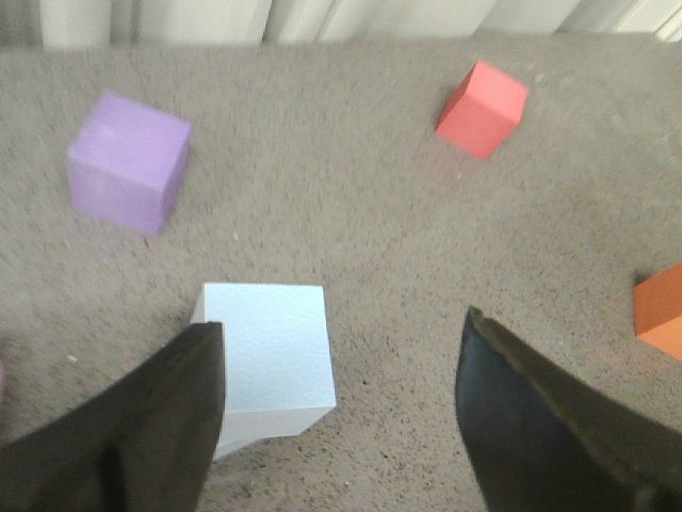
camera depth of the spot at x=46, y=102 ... 40.4cm
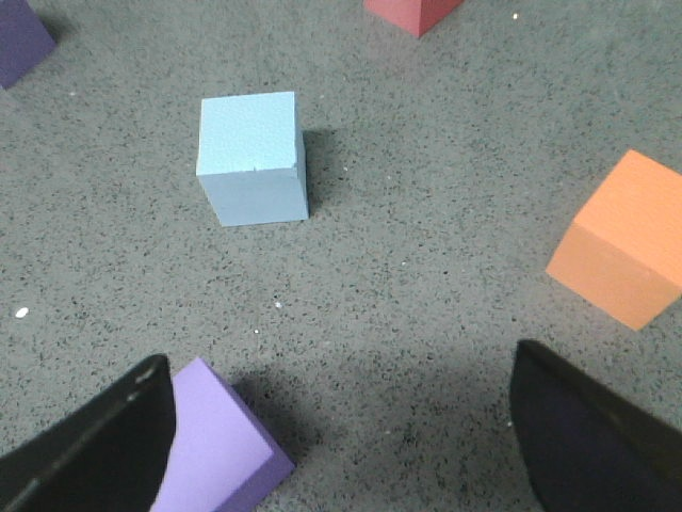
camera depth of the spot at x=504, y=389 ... 29.5cm
